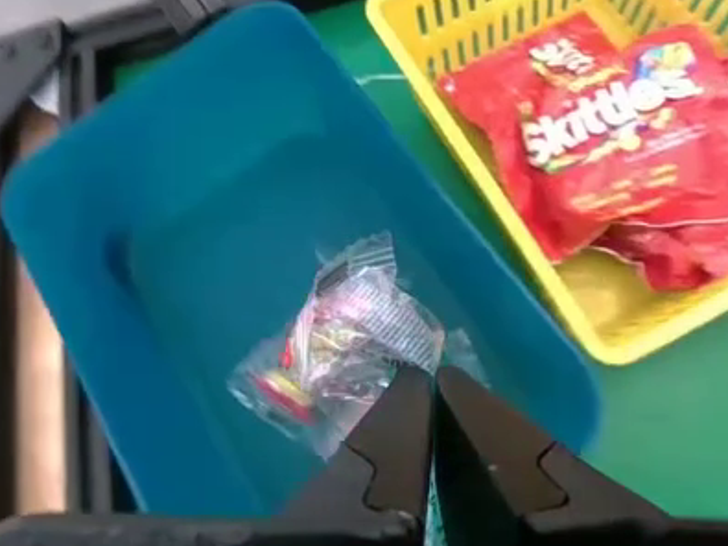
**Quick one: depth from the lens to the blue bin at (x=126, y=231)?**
266 millimeters.

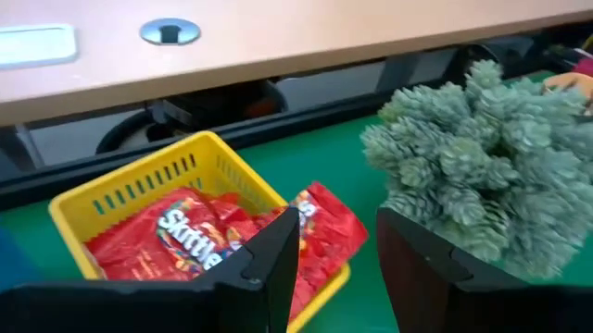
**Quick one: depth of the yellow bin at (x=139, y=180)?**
215 millimeters.

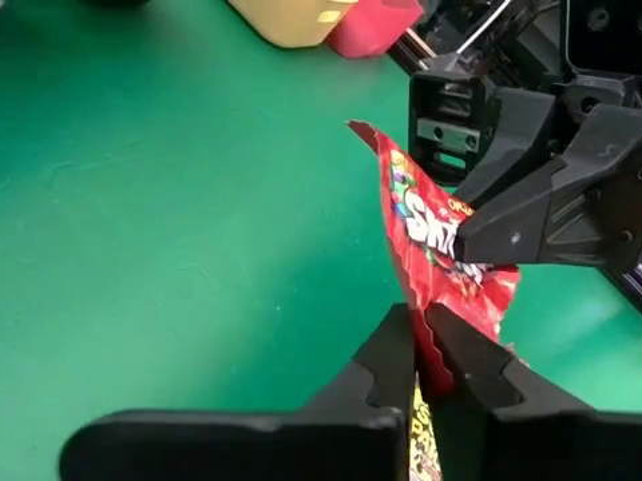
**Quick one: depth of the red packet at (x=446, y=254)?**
118 millimeters.

